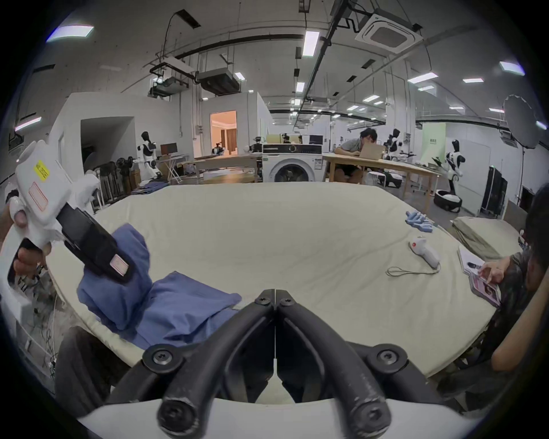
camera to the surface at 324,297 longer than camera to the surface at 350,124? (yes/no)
No.
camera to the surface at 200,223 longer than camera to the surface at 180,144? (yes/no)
No.
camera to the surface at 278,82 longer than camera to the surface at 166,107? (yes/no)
Yes.
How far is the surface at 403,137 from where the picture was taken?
4.38 metres.
